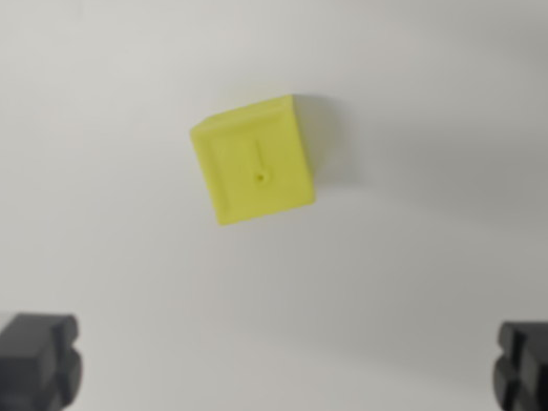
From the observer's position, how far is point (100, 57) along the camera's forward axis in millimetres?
313

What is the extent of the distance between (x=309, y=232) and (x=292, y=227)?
1.1cm

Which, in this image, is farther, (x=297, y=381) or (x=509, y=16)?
(x=297, y=381)

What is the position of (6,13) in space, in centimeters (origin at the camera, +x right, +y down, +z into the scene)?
(-15.2, -11.0, 30.8)

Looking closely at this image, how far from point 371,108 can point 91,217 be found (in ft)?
0.61

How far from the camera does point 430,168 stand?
322 mm

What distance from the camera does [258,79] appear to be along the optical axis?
312 millimetres

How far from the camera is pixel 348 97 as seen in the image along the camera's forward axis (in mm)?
313

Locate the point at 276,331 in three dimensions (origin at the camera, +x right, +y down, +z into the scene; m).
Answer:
(0.002, 0.083, 0.355)

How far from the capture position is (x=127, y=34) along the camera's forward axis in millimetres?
309

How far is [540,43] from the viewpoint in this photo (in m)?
0.30

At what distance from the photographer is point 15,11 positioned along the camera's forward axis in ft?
1.01

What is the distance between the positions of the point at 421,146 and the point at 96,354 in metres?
0.25

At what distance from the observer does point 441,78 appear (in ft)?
1.01

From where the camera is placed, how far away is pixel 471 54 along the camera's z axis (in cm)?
30.4

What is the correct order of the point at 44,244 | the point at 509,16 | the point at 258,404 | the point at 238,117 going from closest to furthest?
the point at 238,117, the point at 509,16, the point at 44,244, the point at 258,404

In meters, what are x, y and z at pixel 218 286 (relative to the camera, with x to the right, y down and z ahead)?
(-0.036, 0.052, 0.348)

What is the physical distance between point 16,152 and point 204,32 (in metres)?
0.14

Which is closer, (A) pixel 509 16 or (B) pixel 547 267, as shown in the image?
(A) pixel 509 16

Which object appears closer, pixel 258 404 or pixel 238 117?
pixel 238 117

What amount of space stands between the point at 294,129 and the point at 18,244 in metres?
0.20

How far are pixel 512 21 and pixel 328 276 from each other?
0.19 m

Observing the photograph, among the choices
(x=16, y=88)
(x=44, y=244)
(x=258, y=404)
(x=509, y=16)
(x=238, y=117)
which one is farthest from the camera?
(x=258, y=404)
